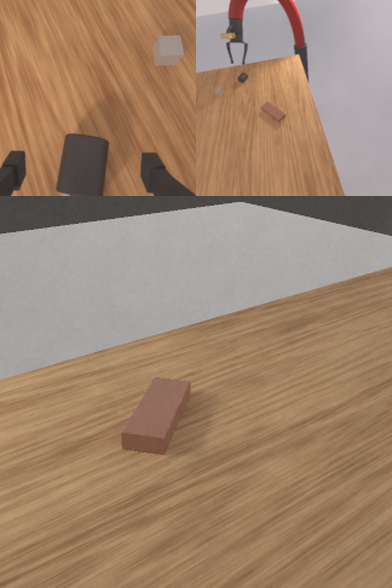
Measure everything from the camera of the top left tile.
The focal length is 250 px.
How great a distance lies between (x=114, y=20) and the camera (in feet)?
0.97

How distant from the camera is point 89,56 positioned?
0.28 metres

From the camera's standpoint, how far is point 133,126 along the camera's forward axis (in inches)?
10.05

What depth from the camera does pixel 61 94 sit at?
0.857 feet

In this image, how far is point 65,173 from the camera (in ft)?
0.65

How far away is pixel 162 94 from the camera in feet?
0.88

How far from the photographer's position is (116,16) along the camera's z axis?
298mm

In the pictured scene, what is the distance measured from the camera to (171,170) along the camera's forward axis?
0.24 m
